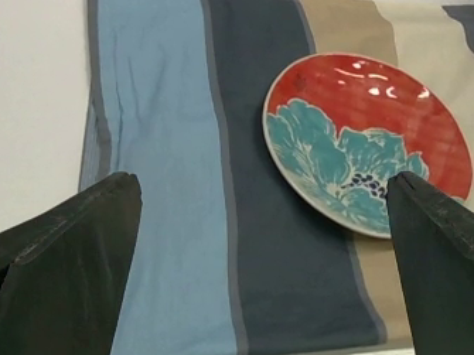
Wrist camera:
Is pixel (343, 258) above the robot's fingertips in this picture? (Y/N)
N.
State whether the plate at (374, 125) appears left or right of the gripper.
Right.
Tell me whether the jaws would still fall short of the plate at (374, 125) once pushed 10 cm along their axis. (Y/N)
Y.
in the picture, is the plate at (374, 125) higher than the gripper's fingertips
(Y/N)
Y.
